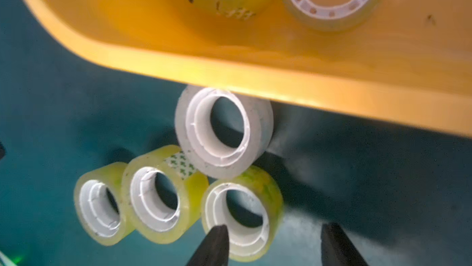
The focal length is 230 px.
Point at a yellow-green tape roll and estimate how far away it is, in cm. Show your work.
Pixel: (107, 225)
Edges: (98, 169), (107, 245)
Size in pixels = √((107 - 98)² + (245 - 169)²) = 77 px
True size ≈ 4.5 cm
Distance from the camera = focal length × true size / size in pixels = 230 × 4.5 / 77 = 13.4 cm
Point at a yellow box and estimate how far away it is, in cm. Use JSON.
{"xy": [468, 56], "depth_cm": 8.6}
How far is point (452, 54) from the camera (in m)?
0.09
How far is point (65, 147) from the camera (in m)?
0.17
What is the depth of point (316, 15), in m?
0.10
